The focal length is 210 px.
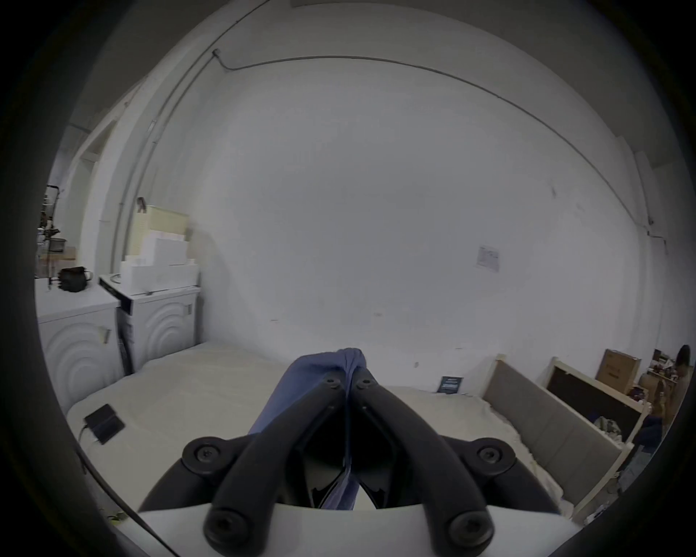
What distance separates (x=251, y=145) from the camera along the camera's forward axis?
123.5 centimetres

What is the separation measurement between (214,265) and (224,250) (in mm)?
143

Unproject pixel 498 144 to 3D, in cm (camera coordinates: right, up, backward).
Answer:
(119.7, 107.8, -112.1)

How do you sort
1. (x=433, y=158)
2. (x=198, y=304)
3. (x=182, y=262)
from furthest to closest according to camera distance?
1. (x=198, y=304)
2. (x=433, y=158)
3. (x=182, y=262)

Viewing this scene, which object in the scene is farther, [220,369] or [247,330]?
[247,330]

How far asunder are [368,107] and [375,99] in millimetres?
118

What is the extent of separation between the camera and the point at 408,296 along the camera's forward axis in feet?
4.03

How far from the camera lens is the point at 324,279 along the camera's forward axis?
4.103 ft

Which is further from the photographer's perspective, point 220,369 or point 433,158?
point 433,158

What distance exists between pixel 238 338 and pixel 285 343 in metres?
0.37

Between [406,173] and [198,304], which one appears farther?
[198,304]

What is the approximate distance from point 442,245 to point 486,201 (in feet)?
1.63

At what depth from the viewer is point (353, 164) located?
120.2cm

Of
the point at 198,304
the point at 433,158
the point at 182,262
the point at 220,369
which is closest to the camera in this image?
the point at 220,369

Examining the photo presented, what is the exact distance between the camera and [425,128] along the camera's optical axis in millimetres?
1156

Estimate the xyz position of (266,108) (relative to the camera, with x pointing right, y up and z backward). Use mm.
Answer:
(-672, 1395, -1211)

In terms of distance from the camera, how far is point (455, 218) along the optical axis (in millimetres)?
1183

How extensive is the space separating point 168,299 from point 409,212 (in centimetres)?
156.8

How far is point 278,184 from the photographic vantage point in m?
1.24

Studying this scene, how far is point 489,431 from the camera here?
2.395 ft

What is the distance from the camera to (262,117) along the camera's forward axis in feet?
3.99

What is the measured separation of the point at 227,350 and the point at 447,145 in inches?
81.01

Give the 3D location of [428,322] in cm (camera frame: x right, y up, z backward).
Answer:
(50.8, -27.7, -122.8)
